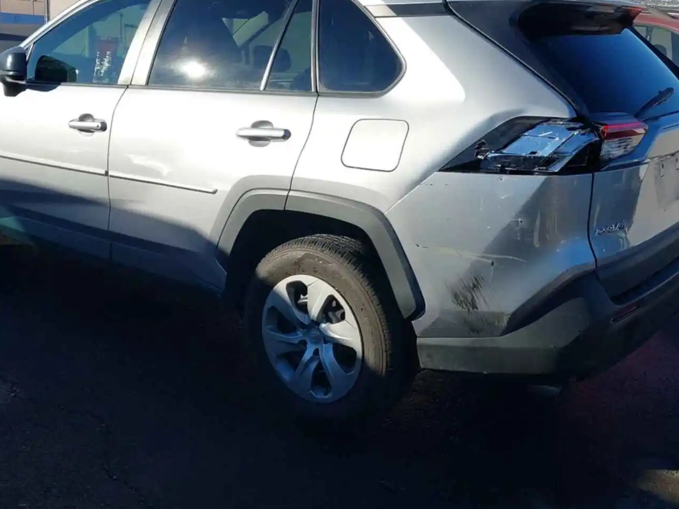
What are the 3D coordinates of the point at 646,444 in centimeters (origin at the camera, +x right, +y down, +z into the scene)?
(134, 83, 366)

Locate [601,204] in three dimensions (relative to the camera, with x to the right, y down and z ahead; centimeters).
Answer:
(95, -18, 300)

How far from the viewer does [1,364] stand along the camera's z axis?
13.4ft

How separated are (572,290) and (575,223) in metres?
0.24

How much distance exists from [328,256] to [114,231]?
4.69ft

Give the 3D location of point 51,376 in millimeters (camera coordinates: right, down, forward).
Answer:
(-1393, 589, 3994)

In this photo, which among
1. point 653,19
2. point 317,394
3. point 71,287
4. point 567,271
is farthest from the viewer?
point 653,19

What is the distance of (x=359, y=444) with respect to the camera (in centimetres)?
353

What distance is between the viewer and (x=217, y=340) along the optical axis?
14.8ft

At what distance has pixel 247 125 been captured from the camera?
352cm

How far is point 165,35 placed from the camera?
404 cm

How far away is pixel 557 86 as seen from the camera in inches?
115

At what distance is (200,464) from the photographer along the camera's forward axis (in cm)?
333

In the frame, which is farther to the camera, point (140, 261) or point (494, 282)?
point (140, 261)

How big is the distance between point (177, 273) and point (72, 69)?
138 centimetres

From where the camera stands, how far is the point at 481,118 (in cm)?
294

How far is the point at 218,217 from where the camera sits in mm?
3659

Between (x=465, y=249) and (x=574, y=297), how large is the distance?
1.36 ft

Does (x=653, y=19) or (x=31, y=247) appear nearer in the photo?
(x=31, y=247)

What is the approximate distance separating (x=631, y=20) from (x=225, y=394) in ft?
8.22

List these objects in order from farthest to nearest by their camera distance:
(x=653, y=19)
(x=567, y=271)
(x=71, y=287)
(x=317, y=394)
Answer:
(x=653, y=19) > (x=71, y=287) > (x=317, y=394) > (x=567, y=271)

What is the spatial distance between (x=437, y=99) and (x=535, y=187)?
0.50 metres

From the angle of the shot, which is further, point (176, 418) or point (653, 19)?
point (653, 19)
